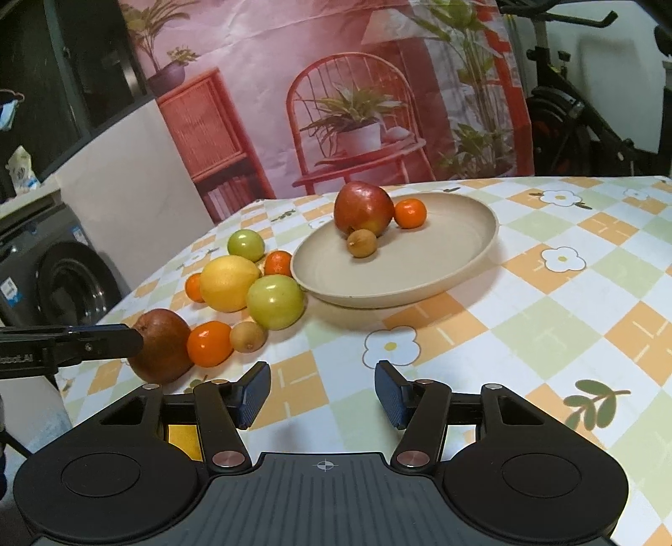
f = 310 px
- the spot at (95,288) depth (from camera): 42.3in
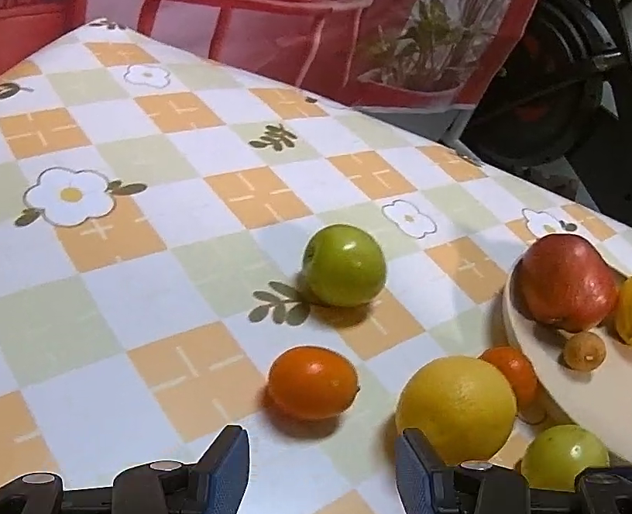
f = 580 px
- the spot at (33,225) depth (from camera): 11.9in
